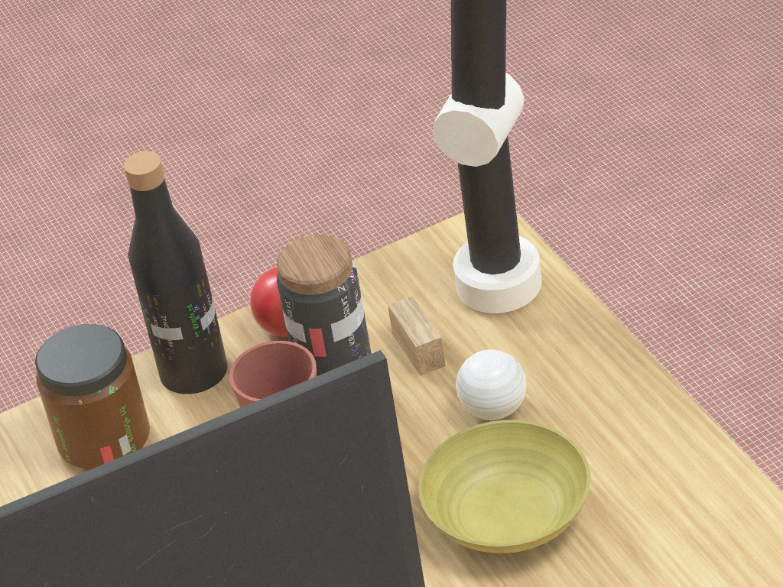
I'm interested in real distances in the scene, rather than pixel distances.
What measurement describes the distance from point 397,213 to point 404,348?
110.5cm

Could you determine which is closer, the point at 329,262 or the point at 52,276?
the point at 329,262

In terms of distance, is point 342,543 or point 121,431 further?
point 121,431

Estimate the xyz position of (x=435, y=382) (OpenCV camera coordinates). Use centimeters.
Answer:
(3.7, 7.5, 193.7)

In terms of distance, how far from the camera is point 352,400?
1294 mm

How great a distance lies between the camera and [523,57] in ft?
10.77

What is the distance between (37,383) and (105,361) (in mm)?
64

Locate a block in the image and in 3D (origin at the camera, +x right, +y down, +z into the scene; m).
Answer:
(417, 335), at (0.022, 0.036, 1.932)

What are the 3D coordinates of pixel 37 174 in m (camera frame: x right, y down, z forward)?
(-0.497, -0.167, 3.216)

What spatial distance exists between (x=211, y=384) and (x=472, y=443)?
25.5 cm

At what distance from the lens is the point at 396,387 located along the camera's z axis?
1938 millimetres

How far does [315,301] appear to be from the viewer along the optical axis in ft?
6.01

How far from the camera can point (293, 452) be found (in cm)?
129.7

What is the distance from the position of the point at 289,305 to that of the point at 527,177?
50.17 inches

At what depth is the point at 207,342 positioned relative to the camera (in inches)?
76.20

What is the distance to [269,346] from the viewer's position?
6.101ft

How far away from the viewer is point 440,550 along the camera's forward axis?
1.79 m

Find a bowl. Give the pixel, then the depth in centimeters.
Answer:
(505, 485), 183.3 centimeters

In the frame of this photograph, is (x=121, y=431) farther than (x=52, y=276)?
No
